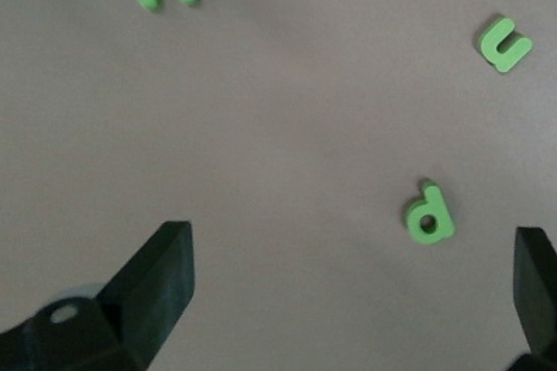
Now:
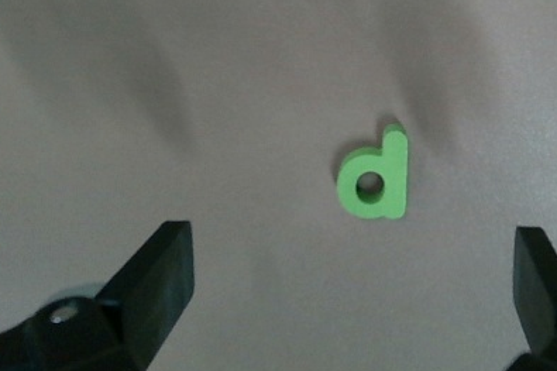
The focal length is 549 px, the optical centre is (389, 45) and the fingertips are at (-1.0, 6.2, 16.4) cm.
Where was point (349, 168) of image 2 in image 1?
[412, 217]
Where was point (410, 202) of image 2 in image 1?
[455, 223]
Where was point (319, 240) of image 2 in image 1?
[412, 266]
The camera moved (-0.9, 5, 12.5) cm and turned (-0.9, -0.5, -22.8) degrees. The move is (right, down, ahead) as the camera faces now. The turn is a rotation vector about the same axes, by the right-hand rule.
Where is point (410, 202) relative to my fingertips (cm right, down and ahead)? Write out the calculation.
In image 1: (455, 223)
Lens distortion: small
Corrected for the turn = (455, 223) rotated by (0.9, 0.5, 22.8) degrees = (387, 226)
Parallax in y = 226 - 202 = 24 px
Pixels from centre = 226 - 45 = 181 px
Depth = (focal length · move down - pixels from centre · move ahead) / parallax = (549 · 5 - 181 · 12.5) / 24 = (2745 - 2262.5) / 24 = 482.5 / 24 = 20.1 cm
Right of the camera = (x - centre x) · depth / focal length = (410 - 389) · 20.1 / 549 = 0.8 cm
Down from the camera = (y - centre y) · depth / focal length = (202 - 45) · 20.1 / 549 = 5.7 cm
From the fingertips = (right, down, depth) - fingertips = (0.8, 5.7, 20.1) - (-1.0, 6.2, 16.4) = (1.8, -0.5, 3.7) cm
Between the fingers? no
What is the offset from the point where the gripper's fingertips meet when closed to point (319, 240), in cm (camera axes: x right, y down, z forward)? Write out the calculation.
In image 1: (412, 266)
Lens distortion: small, but there's too little parallax to triangulate reliably
Estimated depth ≈ 20.5 cm
Right of the camera = (x - centre x) · depth / focal length = (319 - 389) · 20.5 / 549 = -2.6 cm
Down from the camera = (y - centre y) · depth / focal length = (240 - 45) · 20.5 / 549 = 7.3 cm
From the fingertips = (right, down, depth) - fingertips = (-2.6, 7.3, 20.5) - (-1.0, 6.2, 16.4) = (-1.6, 1.1, 4.1) cm
Between the fingers? no
